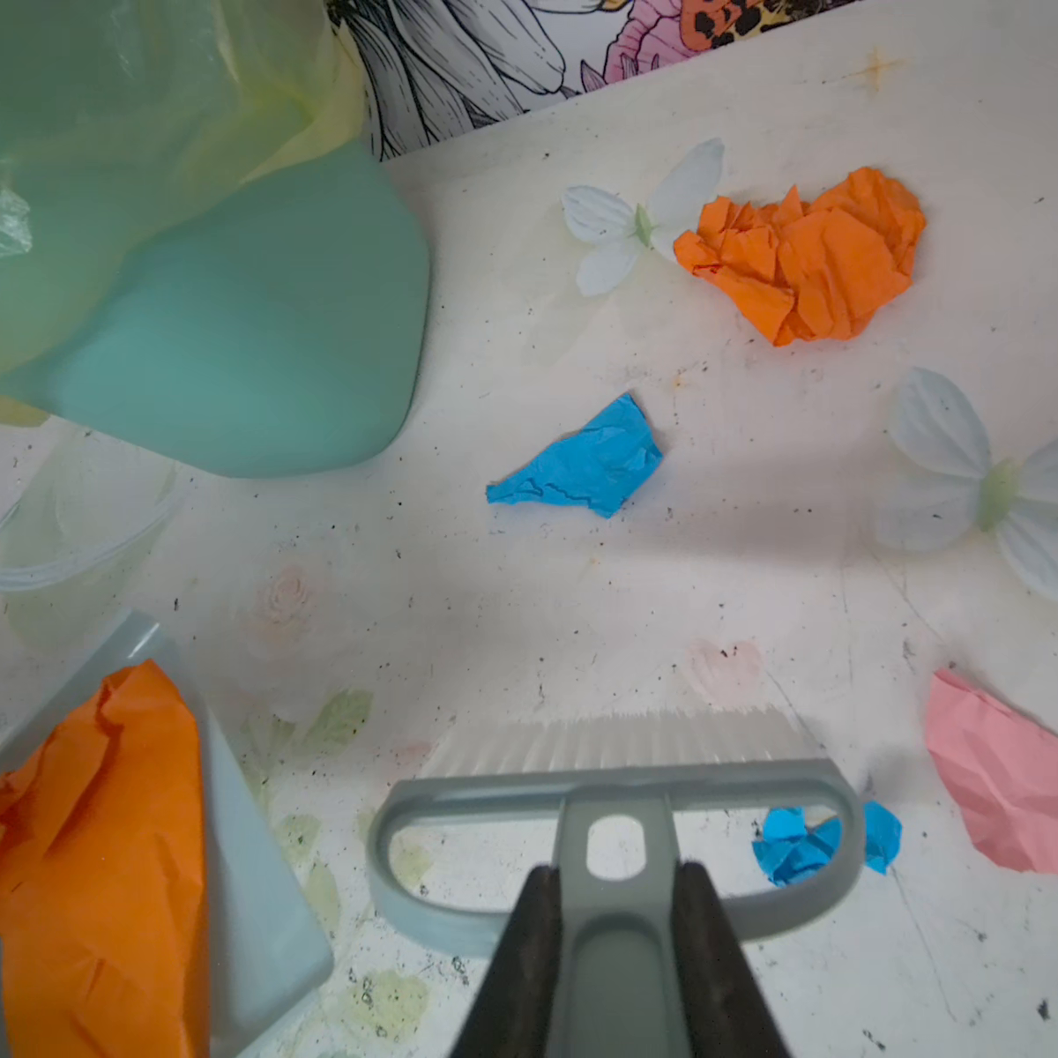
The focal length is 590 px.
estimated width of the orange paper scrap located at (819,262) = 10 cm
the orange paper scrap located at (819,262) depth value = 29 cm
